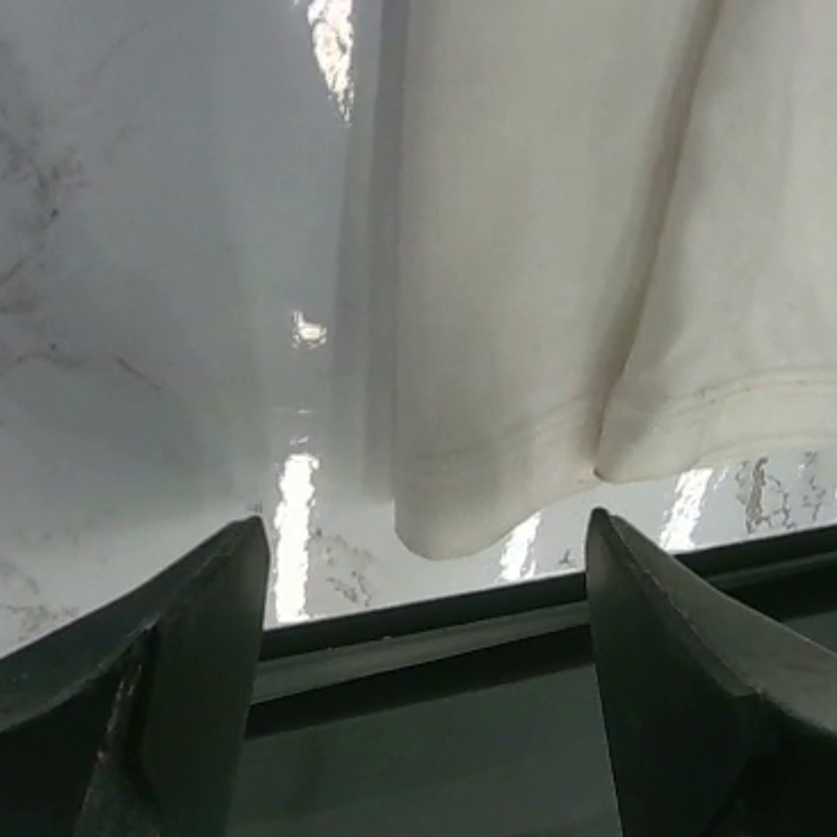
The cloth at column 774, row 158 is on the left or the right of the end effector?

right

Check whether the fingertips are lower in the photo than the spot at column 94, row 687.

no

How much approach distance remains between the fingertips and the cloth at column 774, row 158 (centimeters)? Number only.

5.6

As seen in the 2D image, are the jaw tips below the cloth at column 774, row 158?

yes

